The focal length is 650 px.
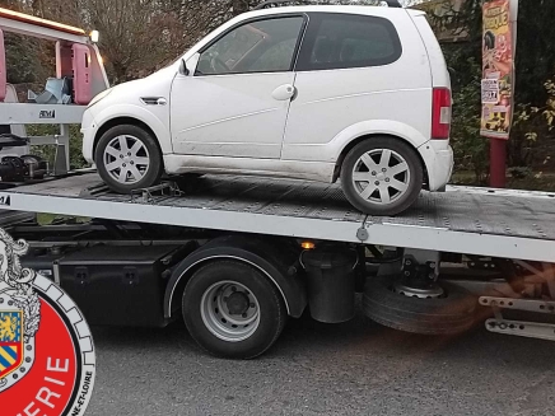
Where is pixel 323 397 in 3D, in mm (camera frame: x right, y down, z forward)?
(304, 1249, 4306)

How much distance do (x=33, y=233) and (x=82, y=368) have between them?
3743 millimetres

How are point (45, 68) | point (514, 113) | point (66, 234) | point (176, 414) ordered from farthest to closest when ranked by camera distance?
point (45, 68) → point (514, 113) → point (66, 234) → point (176, 414)

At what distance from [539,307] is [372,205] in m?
1.38

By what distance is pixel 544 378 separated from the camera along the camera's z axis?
4651mm

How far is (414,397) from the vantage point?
4.32 m

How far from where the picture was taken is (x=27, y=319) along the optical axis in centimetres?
273

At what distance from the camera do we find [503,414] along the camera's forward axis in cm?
410

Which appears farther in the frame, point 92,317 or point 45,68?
point 45,68

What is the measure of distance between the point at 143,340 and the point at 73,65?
3.12m

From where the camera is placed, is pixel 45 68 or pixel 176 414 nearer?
pixel 176 414

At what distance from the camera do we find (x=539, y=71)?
990cm

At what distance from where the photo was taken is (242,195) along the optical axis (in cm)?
559

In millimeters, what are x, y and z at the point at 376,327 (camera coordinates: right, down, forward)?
(846, 1030, 5641)

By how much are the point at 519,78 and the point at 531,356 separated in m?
6.15

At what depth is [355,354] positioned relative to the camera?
5053 mm

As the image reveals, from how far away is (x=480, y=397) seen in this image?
433 cm

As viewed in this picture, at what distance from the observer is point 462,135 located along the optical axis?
1046cm

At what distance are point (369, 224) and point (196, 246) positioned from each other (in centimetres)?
157

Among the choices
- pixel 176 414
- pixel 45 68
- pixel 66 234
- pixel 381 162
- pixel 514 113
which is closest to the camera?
pixel 176 414

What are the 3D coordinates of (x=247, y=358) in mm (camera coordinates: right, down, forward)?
(-228, 1136, 4919)

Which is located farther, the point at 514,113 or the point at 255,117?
the point at 514,113

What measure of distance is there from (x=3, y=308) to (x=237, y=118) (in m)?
2.66
